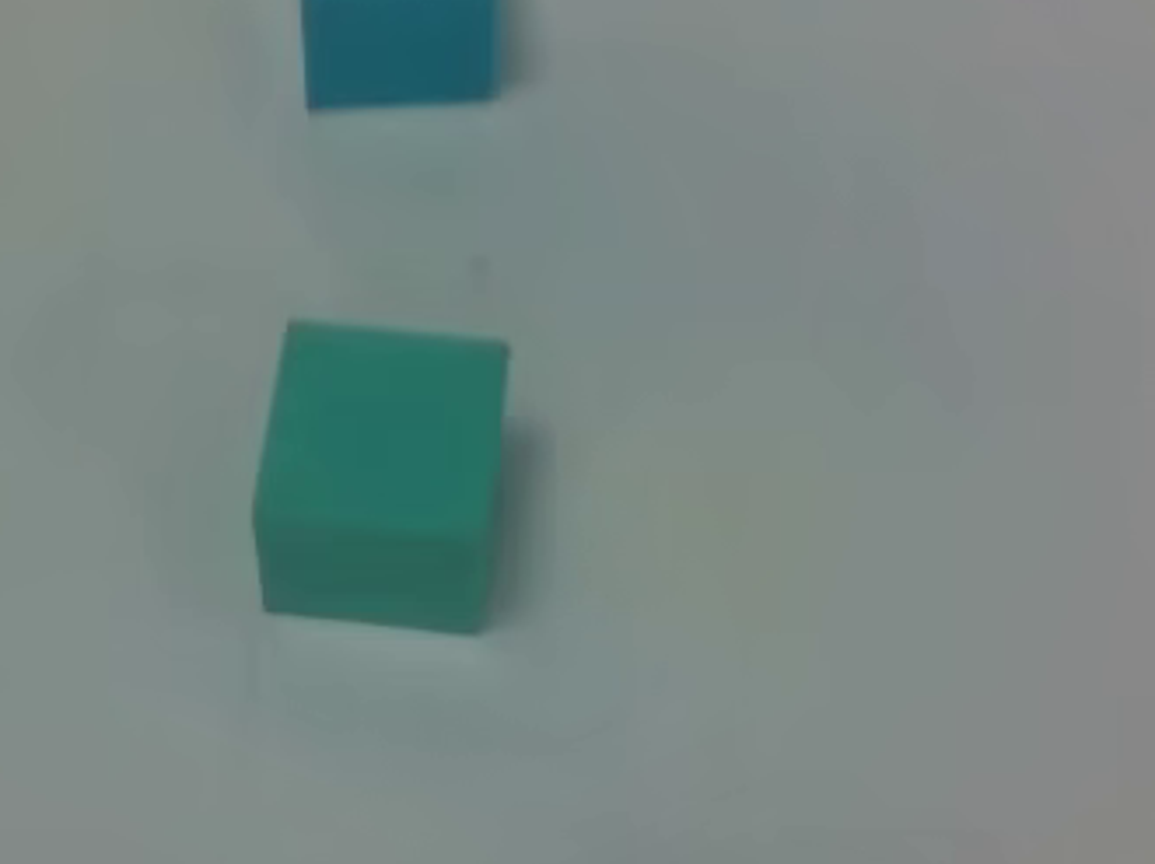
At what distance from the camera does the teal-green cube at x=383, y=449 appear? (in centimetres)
35.4 cm
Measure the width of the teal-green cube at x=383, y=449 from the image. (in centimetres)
4.0 cm
